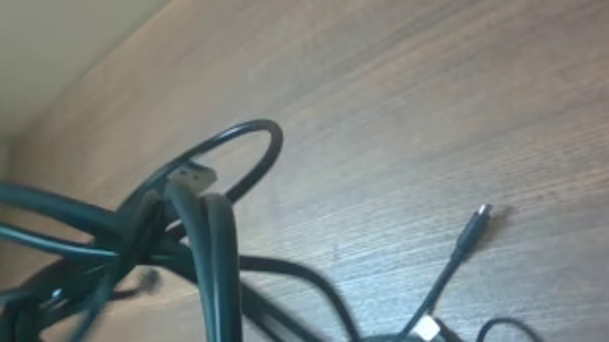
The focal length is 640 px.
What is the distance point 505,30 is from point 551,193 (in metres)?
0.117

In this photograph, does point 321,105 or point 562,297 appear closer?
point 562,297

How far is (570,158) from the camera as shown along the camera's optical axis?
37.8 cm

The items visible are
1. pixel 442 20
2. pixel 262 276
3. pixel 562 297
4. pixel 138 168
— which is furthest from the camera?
pixel 138 168

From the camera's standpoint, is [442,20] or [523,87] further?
[442,20]

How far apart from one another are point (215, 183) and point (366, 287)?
0.214 meters

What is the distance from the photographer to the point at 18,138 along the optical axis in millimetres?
1069

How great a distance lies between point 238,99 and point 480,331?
33.4 centimetres

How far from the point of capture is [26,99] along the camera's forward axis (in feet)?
3.213

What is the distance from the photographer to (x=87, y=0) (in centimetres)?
78.8

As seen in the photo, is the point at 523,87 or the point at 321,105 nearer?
the point at 523,87

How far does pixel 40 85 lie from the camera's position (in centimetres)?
94.8

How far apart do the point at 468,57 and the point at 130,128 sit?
0.459m

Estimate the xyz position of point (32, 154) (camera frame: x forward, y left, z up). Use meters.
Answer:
(1.001, 0.447, 0.027)

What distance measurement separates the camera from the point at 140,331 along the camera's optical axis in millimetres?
635

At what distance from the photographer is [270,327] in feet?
1.659

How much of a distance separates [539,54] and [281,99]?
9.21 inches

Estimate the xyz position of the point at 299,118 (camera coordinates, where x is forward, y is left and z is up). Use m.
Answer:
(0.550, 0.006, 0.044)

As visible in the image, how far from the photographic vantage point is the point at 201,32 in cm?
70.9

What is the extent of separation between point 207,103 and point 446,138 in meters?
0.301

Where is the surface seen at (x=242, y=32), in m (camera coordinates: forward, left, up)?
(0.650, 0.065, 0.141)

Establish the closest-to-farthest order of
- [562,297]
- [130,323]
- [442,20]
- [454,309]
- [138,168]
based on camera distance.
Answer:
[562,297], [454,309], [442,20], [130,323], [138,168]

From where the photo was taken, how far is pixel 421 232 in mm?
433
